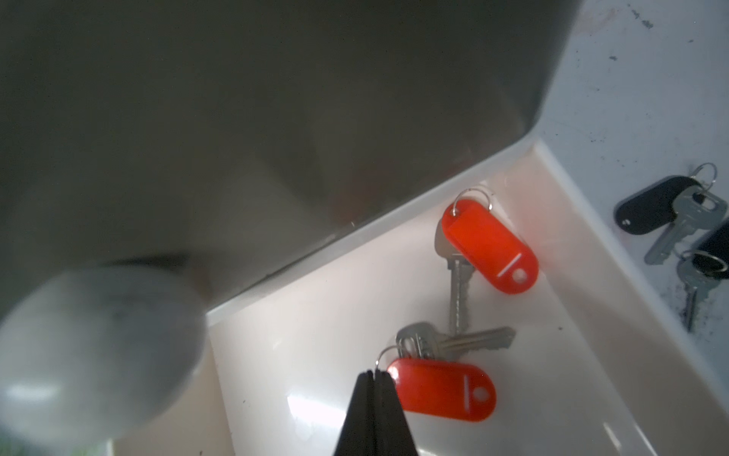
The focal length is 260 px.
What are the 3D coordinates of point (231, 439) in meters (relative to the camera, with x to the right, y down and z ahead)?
(-0.081, 0.112, 0.151)

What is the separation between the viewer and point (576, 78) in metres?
0.205

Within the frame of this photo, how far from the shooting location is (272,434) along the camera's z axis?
14.8 cm

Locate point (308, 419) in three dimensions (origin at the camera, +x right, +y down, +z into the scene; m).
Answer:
(-0.034, 0.096, 0.144)

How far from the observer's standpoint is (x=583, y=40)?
21.0 centimetres

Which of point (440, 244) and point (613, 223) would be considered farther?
point (613, 223)

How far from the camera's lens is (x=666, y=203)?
16.5 cm

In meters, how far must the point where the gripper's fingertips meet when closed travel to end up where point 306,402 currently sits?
0.073

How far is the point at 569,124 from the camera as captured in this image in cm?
19.9

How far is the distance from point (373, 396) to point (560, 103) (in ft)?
0.805

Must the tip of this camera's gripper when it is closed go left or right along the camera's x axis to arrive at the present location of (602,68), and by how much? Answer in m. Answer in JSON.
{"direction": "right", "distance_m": 0.183}

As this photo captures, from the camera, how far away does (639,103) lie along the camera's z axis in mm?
186

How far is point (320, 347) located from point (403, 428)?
0.304 feet

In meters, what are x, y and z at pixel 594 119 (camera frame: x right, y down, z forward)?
(0.172, -0.083, 0.194)

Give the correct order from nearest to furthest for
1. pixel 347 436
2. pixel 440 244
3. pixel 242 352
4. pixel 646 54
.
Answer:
pixel 347 436
pixel 440 244
pixel 242 352
pixel 646 54

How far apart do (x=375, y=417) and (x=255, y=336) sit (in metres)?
0.120

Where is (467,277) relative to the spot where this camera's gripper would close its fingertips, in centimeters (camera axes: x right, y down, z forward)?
(5.2, -3.1, 4.0)

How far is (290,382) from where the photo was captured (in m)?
0.152

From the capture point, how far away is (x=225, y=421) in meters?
0.153

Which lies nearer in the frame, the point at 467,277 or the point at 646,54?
the point at 467,277

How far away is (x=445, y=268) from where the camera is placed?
13.9cm

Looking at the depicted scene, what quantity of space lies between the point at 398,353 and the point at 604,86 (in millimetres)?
242

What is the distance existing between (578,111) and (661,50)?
0.067 m

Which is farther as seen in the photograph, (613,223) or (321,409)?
(613,223)

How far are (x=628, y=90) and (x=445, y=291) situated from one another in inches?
8.16

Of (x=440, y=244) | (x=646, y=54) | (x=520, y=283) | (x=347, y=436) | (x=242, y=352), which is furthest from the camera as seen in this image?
(x=646, y=54)

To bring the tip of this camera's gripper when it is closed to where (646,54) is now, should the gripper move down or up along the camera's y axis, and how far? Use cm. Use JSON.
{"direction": "up", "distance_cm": 17.9}
